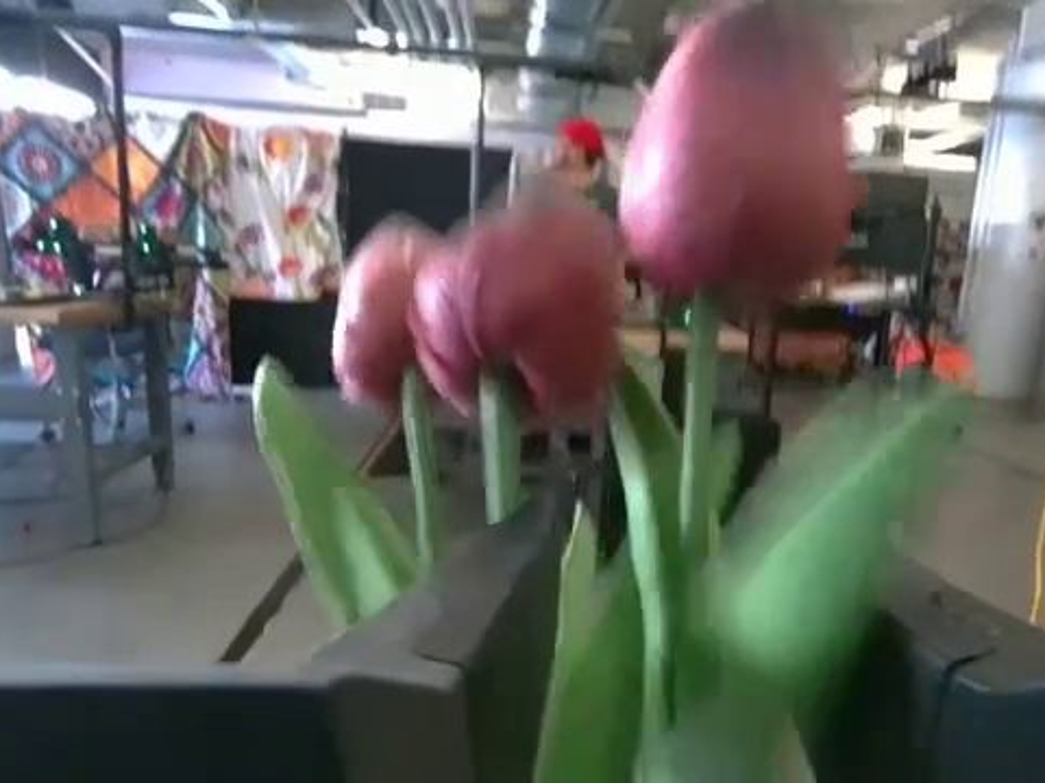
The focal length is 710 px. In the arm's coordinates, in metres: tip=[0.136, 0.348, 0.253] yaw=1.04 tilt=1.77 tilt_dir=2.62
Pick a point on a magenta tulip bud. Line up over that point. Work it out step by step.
Magenta tulip bud: pixel (736, 199)
Going straight down, the gripper lands at: (661, 520)
Gap right in the image ~ 0.008 m
Gap up in the image ~ 0.001 m
Image right, in the arm's axes = (cos(yaw), sin(yaw)) = (cos(1.04), sin(1.04)) = (0.506, 0.862)
Image up, in the arm's axes = (-sin(yaw), cos(yaw)) = (-0.862, 0.506)
Move = gap right * image right + gap up * image up = 0.008 * (0.506, 0.862) + 0.001 * (-0.862, 0.506) = (0.003, 0.007) m
Goal = tip + move = (0.136, 0.348) + (0.003, 0.007) = (0.139, 0.355) m
Length of the move = sqrt(0.003**2 + 0.007**2) = 0.008 m
Lined up before the move (within 0.02 m)? 0.008 < 0.02, so yes
